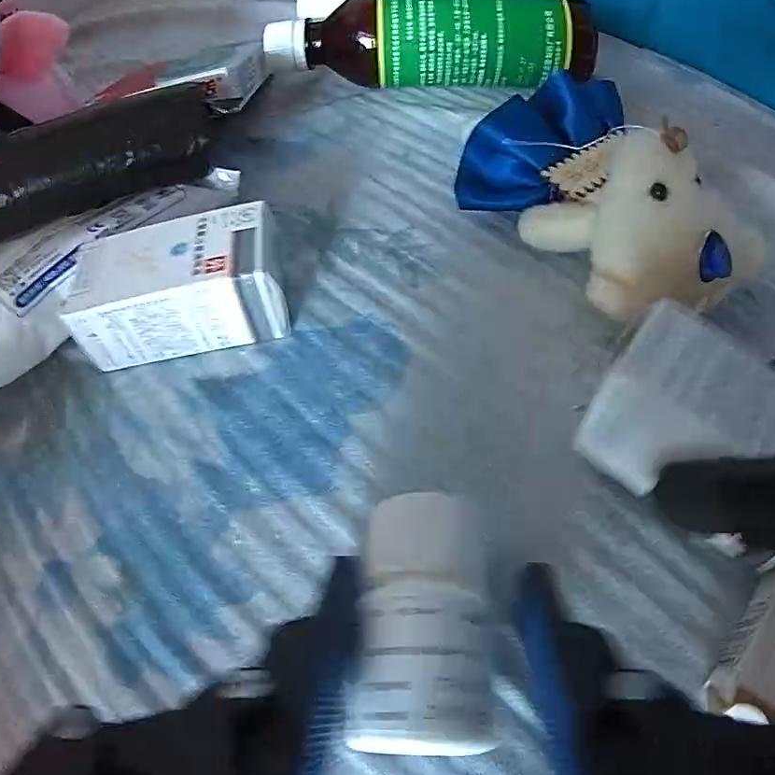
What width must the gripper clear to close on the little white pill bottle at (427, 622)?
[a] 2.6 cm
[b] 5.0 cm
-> a
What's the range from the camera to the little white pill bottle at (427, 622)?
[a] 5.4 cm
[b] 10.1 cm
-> b
